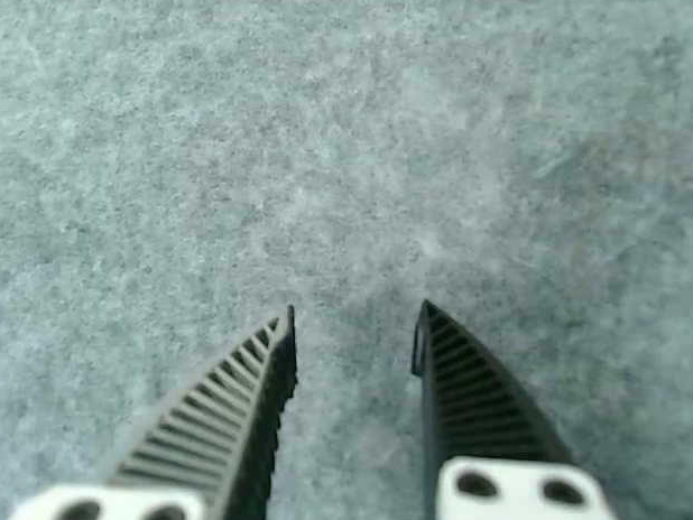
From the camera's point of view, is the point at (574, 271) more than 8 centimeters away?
yep
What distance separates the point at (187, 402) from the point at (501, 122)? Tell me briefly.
~10.4 centimeters
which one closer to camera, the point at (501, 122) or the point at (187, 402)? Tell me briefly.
The point at (187, 402).
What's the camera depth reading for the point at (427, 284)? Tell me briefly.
It's about 13.1 centimeters away.
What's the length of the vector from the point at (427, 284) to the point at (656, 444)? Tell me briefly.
Straight line: 6.4 centimeters.
